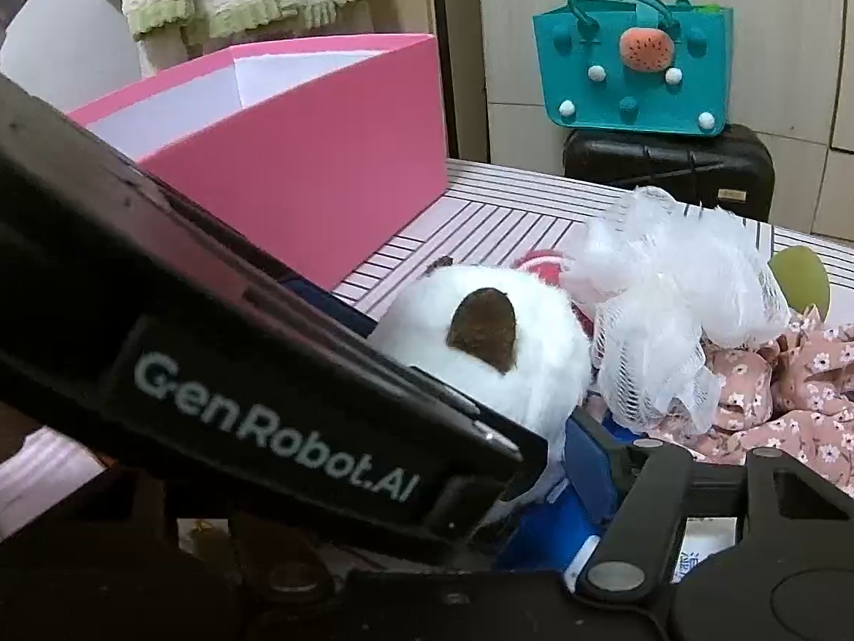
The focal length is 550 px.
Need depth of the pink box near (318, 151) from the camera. 26.8cm
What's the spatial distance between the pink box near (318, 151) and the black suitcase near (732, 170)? 66.7cm
